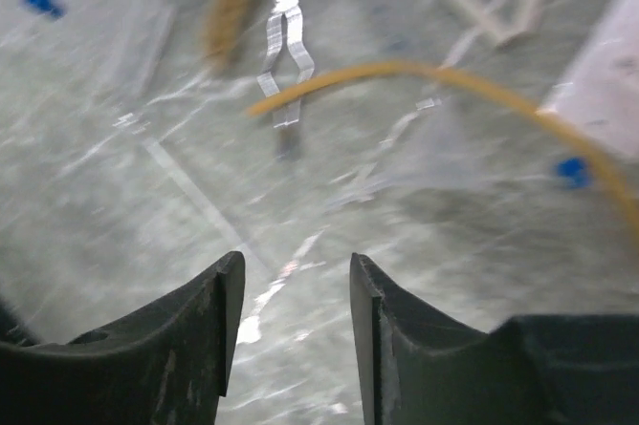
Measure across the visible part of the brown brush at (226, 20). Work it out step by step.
True size ≈ 2.5 cm
Edges: (210, 13), (243, 28)
Apparent size = √((243 − 210)² + (28 − 13)²) = 36 px
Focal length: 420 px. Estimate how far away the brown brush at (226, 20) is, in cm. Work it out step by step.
Depth = focal length × true size / apparent size = 420 × 2.5 / 36 = 29.2 cm
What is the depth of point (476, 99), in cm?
26.1
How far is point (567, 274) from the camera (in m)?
0.245
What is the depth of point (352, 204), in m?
0.278
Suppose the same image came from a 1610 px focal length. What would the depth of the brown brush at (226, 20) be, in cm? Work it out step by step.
Depth = focal length × true size / apparent size = 1610 × 2.5 / 36 = 111.8 cm
